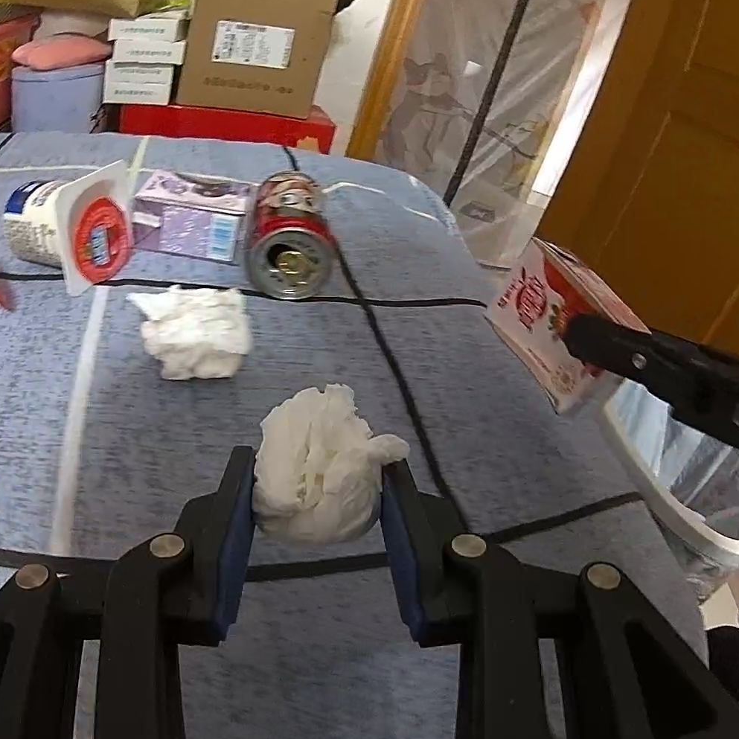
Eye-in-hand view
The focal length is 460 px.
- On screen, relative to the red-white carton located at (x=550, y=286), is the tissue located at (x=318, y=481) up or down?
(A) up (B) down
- B
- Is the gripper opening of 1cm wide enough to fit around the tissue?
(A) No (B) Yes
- A
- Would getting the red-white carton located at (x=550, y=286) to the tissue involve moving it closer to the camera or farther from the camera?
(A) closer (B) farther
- A
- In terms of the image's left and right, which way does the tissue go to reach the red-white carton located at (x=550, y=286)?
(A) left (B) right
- B
